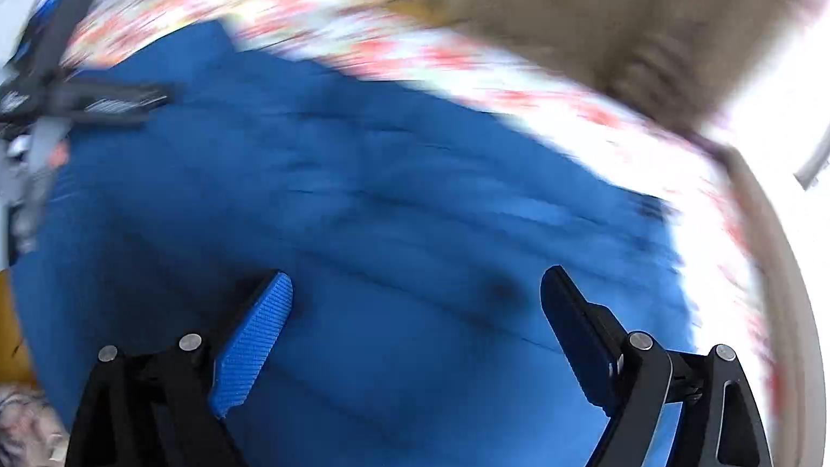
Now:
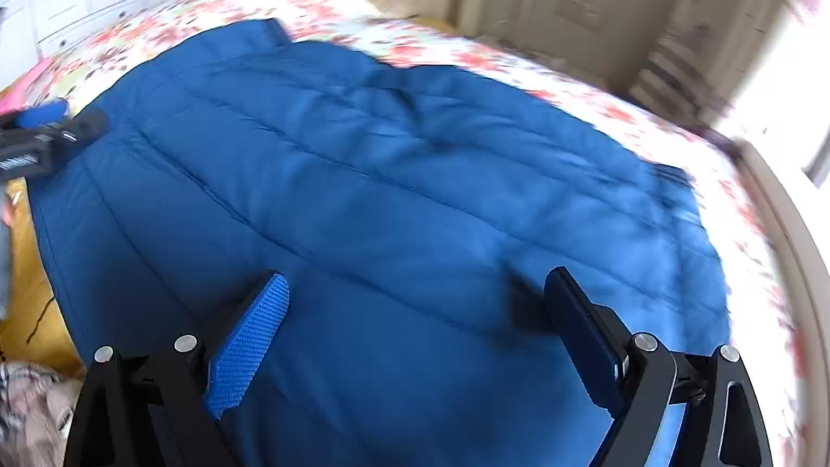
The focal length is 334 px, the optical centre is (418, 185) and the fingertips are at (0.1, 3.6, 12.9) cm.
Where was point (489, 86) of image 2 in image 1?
[454, 114]
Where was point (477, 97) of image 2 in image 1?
[439, 126]
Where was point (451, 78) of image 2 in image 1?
[411, 101]
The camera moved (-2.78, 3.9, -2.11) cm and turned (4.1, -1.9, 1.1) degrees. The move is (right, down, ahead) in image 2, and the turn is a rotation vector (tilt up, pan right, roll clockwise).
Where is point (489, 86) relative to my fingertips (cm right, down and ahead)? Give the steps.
Same point in image 1: (454, 114)
Lens distortion: small
Without the rotation = (454, 114) rotated by (-4.1, 1.9, -1.1) degrees = (464, 138)
Disparity in y = 138 − 86 = 52 px
Pixels from centre = 138 − 185 = -47 px
Depth = (focal length × move down − pixels from centre × move ahead) / disparity = (334 × 3.9 − (-47) × (-2.11)) / 52 = (1302.6 − 99.17) / 52 = 1203.43 / 52 = 23.1 cm
Right of the camera ≈ 5.2 cm
Down from the camera ≈ -7.1 cm
From the fingertips = (right, down, depth) − fingertips = (5.2, -7.1, 23.1) − (0.1, 3.6, 12.9) = (5.1, -10.7, 10.2) cm
Would closing now pinch that exact spot? no
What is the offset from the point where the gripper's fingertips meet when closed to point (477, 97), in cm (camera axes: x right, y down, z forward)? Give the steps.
Same point in image 1: (439, 126)
Lens distortion: small
Without the rotation = (439, 126) rotated by (-4.1, 1.9, -1.1) degrees = (449, 150)
Disparity in y = 150 − 97 = 53 px
Pixels from centre = 150 − 185 = -35 px
Depth = (focal length × move down − pixels from centre × move ahead) / disparity = (334 × 3.9 − (-35) × (-2.11)) / 53 = (1302.6 − 73.85) / 53 = 1228.75 / 53 = 23.2 cm
Right of the camera ≈ 4.3 cm
Down from the camera ≈ -6.3 cm
From the fingertips = (right, down, depth) − fingertips = (4.3, -6.3, 23.2) − (0.1, 3.6, 12.9) = (4.2, -9.9, 10.3) cm
Would closing now pinch that exact spot? no
